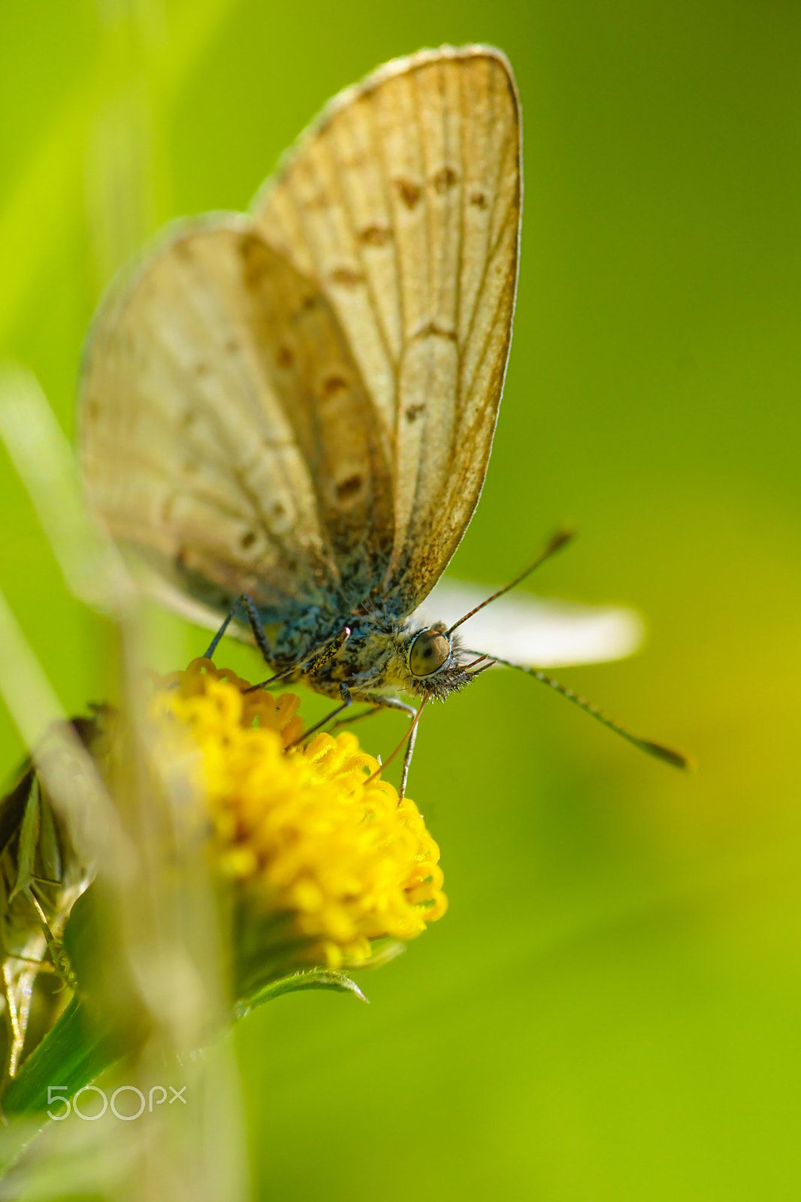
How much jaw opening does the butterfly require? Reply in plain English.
Roughly 1.3 cm.

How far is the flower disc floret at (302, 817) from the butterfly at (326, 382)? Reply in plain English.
1.0 cm

